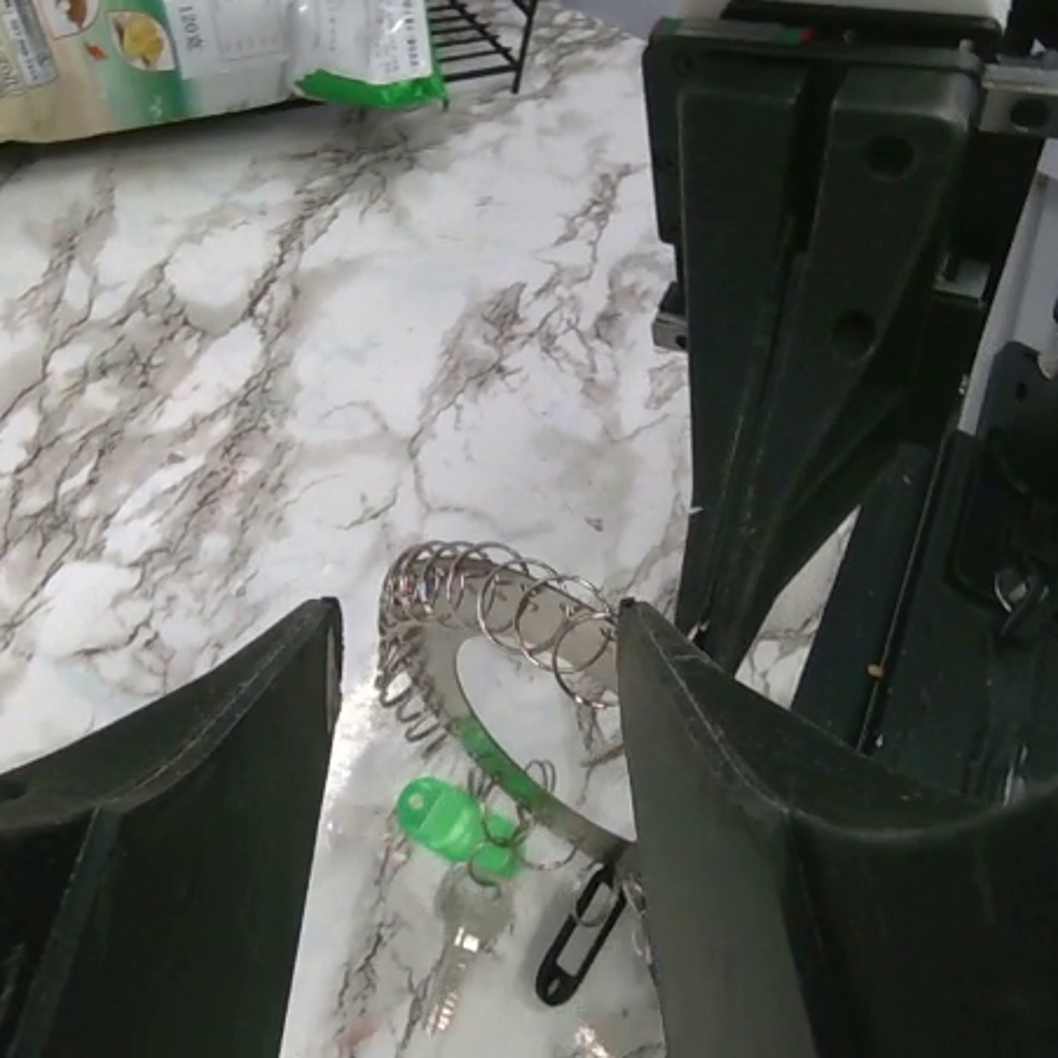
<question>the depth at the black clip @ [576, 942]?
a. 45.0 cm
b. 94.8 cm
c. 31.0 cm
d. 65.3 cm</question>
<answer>c.</answer>
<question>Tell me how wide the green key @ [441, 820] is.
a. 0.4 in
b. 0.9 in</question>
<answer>b.</answer>
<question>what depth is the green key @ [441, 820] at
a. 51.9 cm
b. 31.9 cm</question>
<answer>b.</answer>
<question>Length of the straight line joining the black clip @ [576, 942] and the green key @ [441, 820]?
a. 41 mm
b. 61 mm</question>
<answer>b.</answer>
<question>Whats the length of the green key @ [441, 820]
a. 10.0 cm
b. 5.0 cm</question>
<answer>b.</answer>
